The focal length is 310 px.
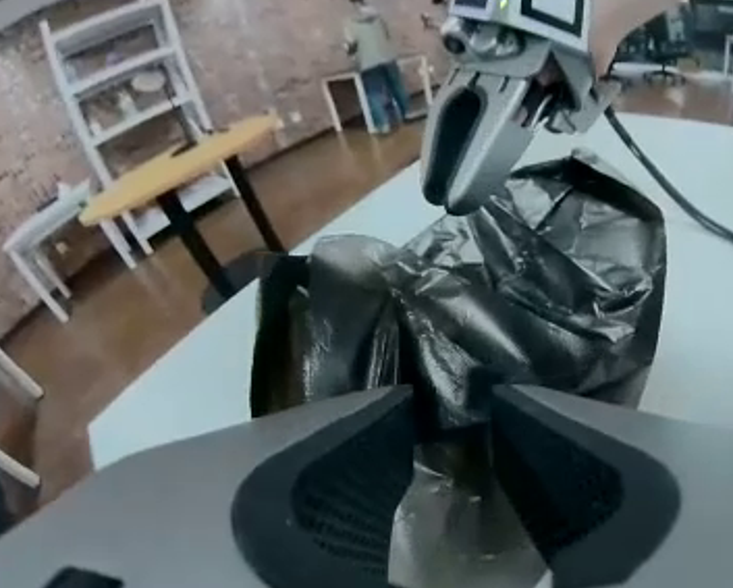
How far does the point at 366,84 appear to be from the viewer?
119.14 inches

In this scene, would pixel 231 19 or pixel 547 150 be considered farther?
pixel 231 19

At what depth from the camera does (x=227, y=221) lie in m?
2.57

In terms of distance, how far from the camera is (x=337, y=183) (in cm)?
251.3

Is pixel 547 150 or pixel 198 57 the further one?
pixel 198 57

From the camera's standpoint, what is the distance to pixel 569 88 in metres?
0.14

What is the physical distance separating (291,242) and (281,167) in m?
1.68

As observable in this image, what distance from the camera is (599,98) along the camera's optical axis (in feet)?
0.52

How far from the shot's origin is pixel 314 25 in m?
3.07

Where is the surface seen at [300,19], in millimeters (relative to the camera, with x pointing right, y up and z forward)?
(-997, 3172, 2945)

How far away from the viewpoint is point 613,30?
122 mm

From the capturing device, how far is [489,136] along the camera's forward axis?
0.517ft

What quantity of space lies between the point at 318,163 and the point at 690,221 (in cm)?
321.5

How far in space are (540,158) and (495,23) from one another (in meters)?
0.27

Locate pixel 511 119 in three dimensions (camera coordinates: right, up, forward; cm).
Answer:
(8.3, 10.3, 15.2)

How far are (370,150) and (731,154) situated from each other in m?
3.06

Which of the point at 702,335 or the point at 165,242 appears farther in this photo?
the point at 165,242
